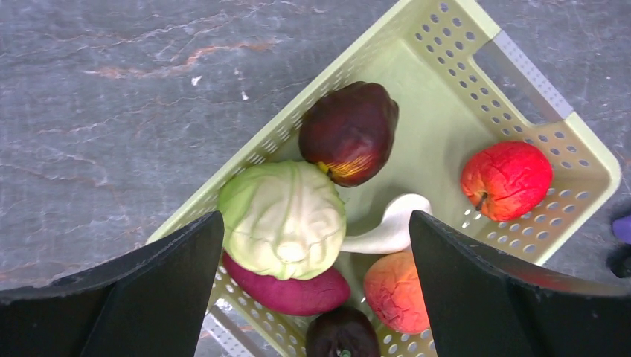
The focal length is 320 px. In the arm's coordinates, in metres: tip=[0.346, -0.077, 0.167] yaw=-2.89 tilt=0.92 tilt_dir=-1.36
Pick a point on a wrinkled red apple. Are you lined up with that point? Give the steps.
Wrinkled red apple: at (351, 119)
Spot straight below the gripper: (312, 211)
Offset right in the image ≈ 0.030 m
Offset up in the image ≈ 0.066 m
Image right, in the arm's axes = (cos(yaw), sin(yaw)) = (cos(-2.89), sin(-2.89)) = (-0.969, -0.249)
Image up, in the arm's axes = (-sin(yaw), cos(yaw)) = (0.249, -0.969)
Move = offset right × image right + offset up × image up = 0.030 × (-0.969, -0.249) + 0.066 × (0.249, -0.969) = (-0.013, -0.071) m
Target = tip + move = (0.346, -0.077) + (-0.013, -0.071) = (0.333, -0.148) m
Distance to move = √((-0.013)² + (-0.071)²) = 0.072 m
Lined up (within 0.02 m)? 0.072 ≥ 0.02, so no
